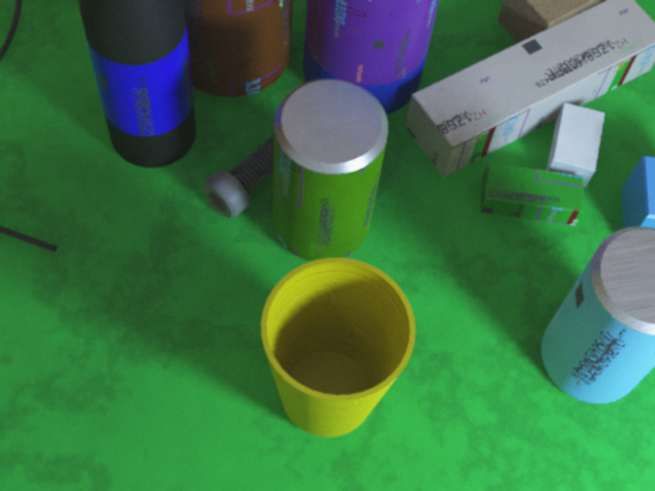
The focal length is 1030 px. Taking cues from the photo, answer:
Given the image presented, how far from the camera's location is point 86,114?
0.729m

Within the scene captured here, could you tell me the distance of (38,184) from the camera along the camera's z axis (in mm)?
700

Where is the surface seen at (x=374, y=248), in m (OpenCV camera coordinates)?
(0.031, 0.002, 0.693)

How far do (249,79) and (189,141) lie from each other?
61mm

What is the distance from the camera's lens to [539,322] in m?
0.674

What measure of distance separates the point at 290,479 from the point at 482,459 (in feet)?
0.389

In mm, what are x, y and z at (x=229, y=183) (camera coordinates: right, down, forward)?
(-64, -40, 674)

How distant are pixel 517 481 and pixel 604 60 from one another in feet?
0.998

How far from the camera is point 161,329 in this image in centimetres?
65.7

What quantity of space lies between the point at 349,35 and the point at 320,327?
19.0 cm

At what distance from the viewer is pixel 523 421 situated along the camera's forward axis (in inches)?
25.29

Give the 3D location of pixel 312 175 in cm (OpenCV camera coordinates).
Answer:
(-0.8, -4.0, 58.5)

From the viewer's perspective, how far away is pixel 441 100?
0.702 metres

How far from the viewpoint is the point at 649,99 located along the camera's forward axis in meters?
0.763

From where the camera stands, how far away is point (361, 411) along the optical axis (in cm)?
57.6

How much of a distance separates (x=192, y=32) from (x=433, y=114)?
170 millimetres

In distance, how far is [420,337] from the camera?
66.5 cm

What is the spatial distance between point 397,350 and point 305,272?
2.68 inches
